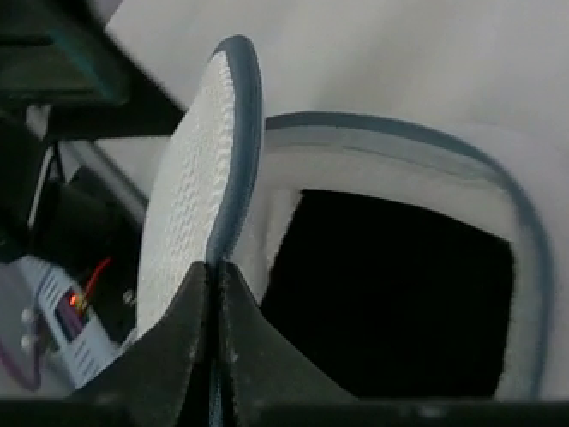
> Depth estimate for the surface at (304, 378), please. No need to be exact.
The depth is 9 cm.
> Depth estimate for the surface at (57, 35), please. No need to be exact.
The depth is 24 cm.
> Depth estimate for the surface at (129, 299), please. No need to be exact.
The depth is 47 cm.
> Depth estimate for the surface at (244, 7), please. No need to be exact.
The depth is 55 cm.
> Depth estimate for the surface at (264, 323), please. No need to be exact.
The depth is 11 cm.
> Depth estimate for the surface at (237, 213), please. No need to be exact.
The depth is 15 cm.
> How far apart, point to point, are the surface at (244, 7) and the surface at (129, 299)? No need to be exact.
Roughly 26 cm in a straight line.
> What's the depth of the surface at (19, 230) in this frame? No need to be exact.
Around 44 cm.
